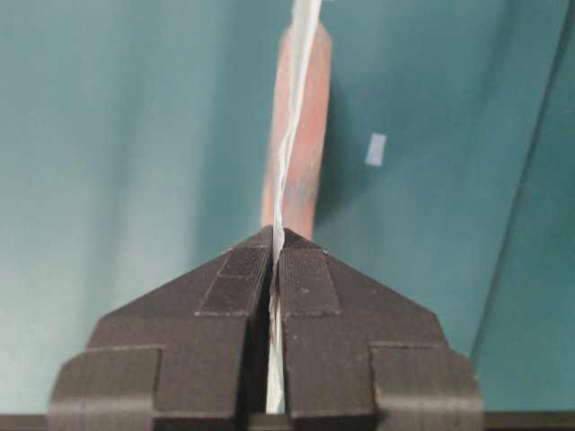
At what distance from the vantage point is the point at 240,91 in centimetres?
27.4

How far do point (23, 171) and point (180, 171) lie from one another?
81 mm

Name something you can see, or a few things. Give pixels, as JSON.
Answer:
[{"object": "bag", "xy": [296, 135]}]

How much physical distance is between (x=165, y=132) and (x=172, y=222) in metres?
0.045

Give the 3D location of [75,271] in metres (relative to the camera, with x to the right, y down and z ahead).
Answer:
(-0.110, 0.026, 0.309)

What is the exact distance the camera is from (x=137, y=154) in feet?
0.948

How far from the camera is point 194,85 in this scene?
27.6cm

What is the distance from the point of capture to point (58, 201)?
29.9 centimetres

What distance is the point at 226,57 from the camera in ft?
0.887

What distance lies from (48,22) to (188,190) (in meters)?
0.102

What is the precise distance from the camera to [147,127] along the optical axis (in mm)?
284

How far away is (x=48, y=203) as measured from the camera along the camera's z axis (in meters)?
0.300

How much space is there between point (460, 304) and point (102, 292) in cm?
18.6

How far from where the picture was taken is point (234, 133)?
0.280 m

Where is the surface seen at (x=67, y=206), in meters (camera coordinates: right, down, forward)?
(-0.111, -0.009, 0.299)
